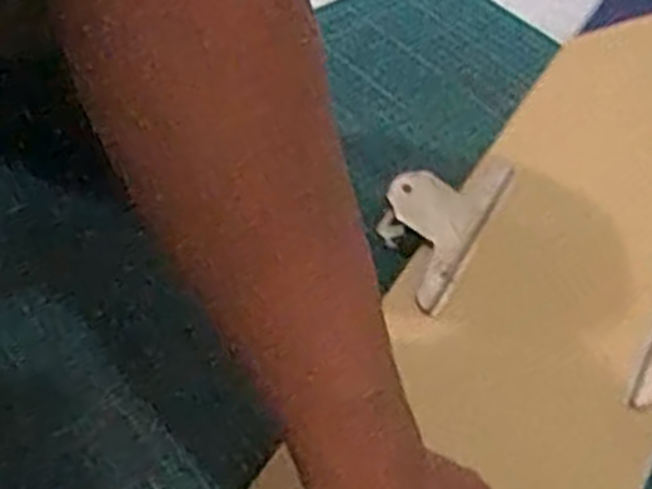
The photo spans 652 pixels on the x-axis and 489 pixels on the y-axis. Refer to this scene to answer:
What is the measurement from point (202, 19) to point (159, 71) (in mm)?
26

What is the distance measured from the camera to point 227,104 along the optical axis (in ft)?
1.15

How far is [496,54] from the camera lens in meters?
0.75

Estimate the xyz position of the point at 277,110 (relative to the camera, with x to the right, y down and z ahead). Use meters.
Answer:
(-0.017, -0.050, 0.346)

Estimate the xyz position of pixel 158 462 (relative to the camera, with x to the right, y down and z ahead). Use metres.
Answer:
(-0.085, 0.112, 0.496)

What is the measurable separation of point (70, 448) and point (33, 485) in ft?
0.08

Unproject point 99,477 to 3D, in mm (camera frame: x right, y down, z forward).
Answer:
(-112, 117, 489)

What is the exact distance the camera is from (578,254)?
1.942 ft

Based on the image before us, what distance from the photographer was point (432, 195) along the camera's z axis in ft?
1.97

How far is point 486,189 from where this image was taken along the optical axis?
0.63 metres

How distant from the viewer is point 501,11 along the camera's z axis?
0.78 metres

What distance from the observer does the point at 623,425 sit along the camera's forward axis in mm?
507

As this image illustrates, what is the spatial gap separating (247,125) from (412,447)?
14.2 centimetres

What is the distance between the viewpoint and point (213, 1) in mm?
341

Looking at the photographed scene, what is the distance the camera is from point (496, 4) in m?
0.79

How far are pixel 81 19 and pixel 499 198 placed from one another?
34.0cm
